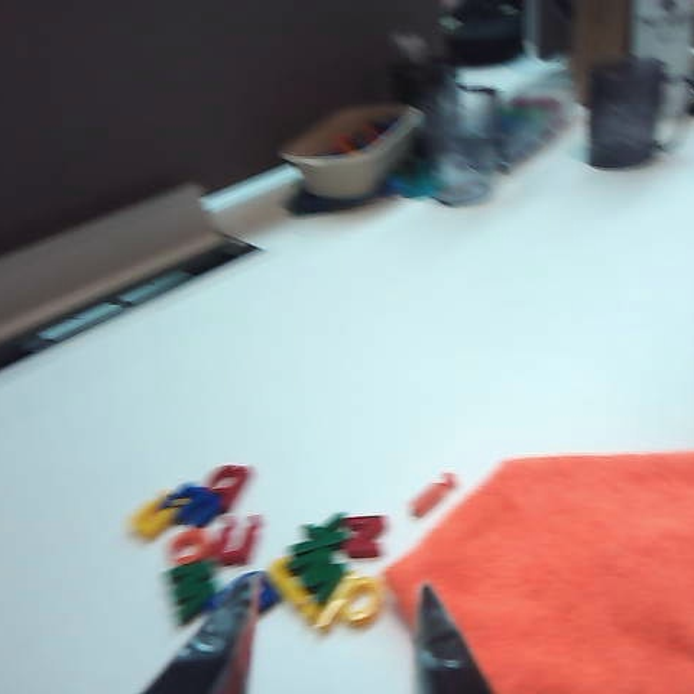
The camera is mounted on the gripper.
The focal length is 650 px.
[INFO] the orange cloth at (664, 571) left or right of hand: right
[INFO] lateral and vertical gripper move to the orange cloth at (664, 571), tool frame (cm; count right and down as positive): 12, 15
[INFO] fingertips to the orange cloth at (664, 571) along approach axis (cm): 14
